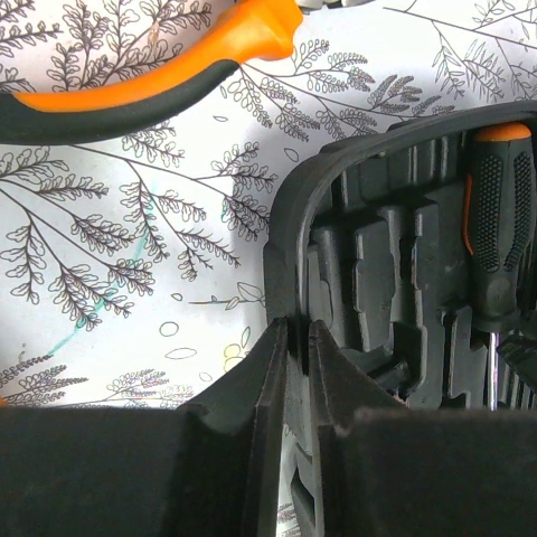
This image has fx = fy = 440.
Suppose the large screwdriver located at (x=499, y=213) slid a tiny bit left within the picture. Would its on-screen distance from the pliers located at (x=255, y=28) grow?

no

Which way should the gripper move sideways to bump into the large screwdriver located at (x=499, y=213), left or right, from the camera's view?

right

For the pliers located at (x=255, y=28) and the large screwdriver located at (x=499, y=213) to be equally far from the camera by moving only the pliers located at (x=255, y=28), should the pliers located at (x=255, y=28) go away from the camera or toward the camera?

away from the camera

